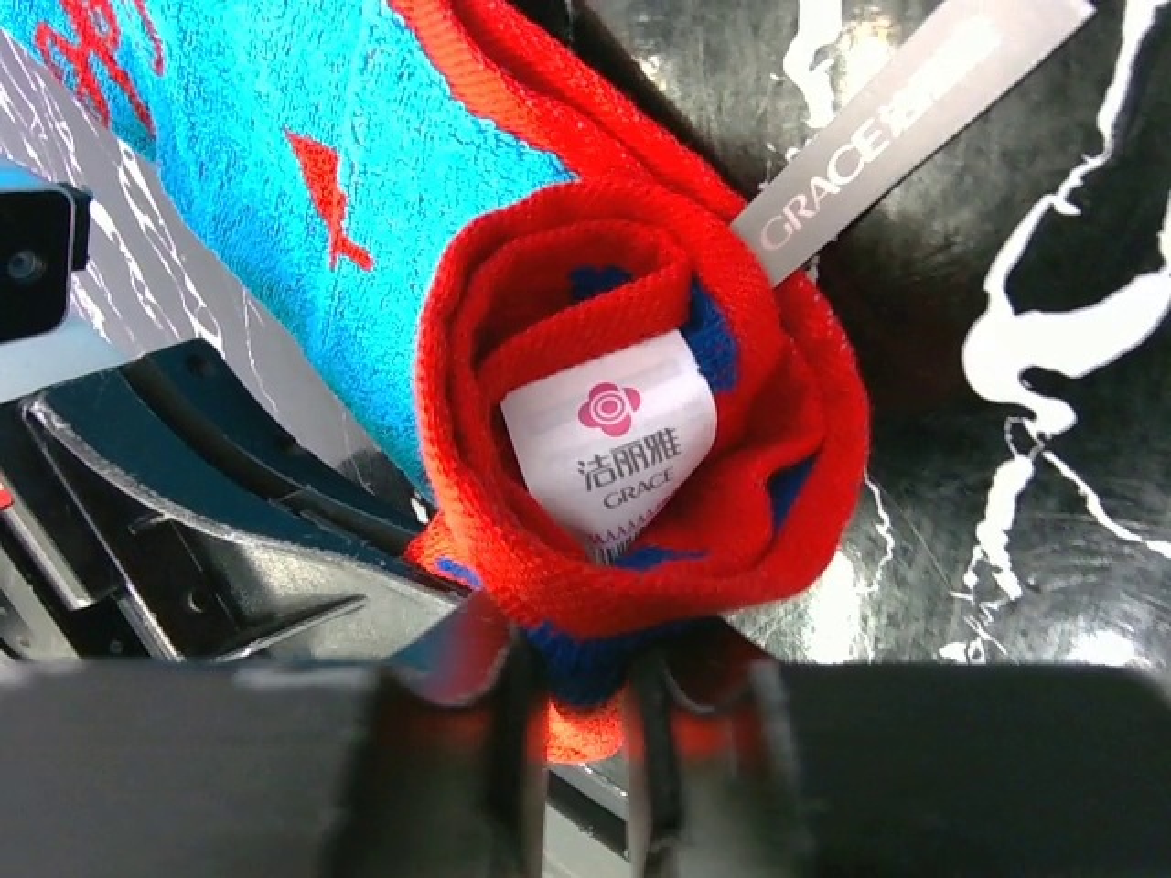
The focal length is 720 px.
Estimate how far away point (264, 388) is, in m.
0.271
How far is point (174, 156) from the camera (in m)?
0.199
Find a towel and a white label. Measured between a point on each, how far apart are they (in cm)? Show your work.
Towel: pixel (408, 191), depth ≈ 14.6 cm
White label: pixel (612, 430), depth ≈ 10.6 cm
Gap across the image ≈ 6.4 cm
Depth gap = 14.6 - 10.6 = 4.0 cm
Total distance = √(gap across the image² + depth gap²) = √(6.4² + 4.0²) = 7.5 cm
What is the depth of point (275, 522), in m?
0.173
